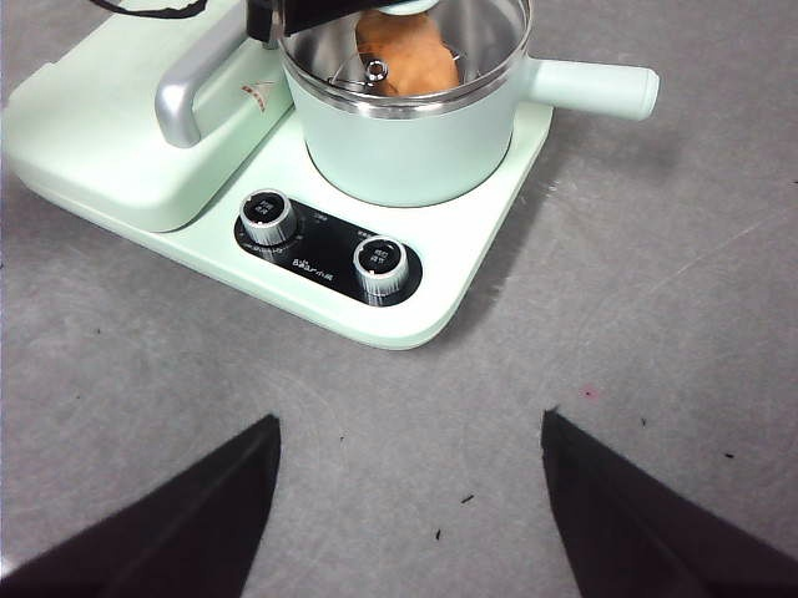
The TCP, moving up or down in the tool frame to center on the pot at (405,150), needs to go 3 centimeters up.
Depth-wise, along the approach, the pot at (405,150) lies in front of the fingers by 24 centimeters.
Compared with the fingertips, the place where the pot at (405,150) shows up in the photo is higher.
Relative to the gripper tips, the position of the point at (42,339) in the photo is higher.
